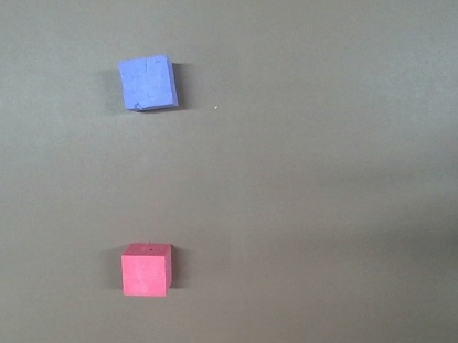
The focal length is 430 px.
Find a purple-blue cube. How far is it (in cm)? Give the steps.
Location: (148, 77)
Edge pixels: (145, 58), (152, 109)
Apparent span = sqrt((152 - 145)^2 + (109 - 58)^2) = 51 px
Physical span ≈ 6.2 cm
Distance = focal length * physical span / apparent span = 430 * 6.2 / 51 = 52.3 cm
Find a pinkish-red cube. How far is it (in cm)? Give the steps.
Location: (146, 263)
Edge pixels: (146, 244), (146, 296)
Apparent span = 296 - 244 = 52 px
Physical span ≈ 7.4 cm
Distance = focal length * physical span / apparent span = 430 * 7.4 / 52 = 61.2 cm
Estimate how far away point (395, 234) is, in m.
0.623
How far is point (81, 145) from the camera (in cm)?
60.3
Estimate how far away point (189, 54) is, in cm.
57.4
